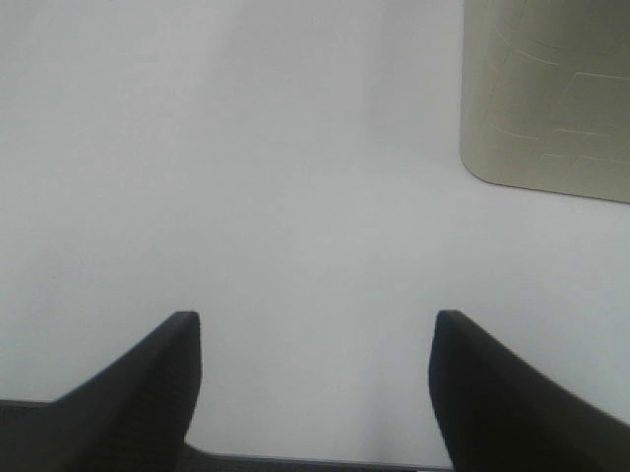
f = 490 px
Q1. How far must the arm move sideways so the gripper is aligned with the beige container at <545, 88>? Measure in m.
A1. right: 0.153 m

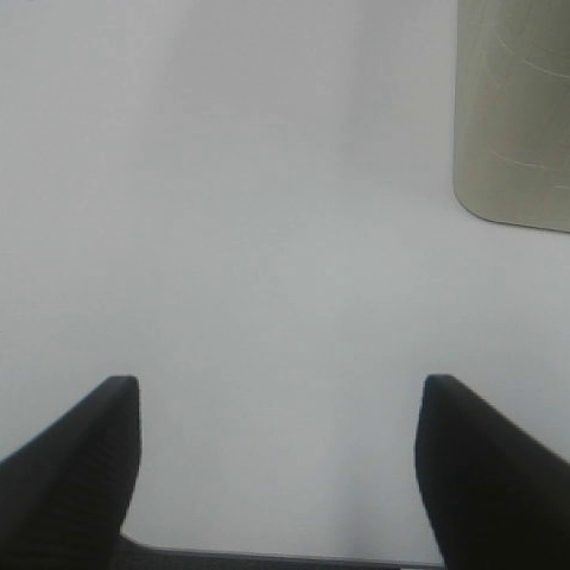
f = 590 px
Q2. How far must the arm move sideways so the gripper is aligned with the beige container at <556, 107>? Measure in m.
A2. right: 0.153 m

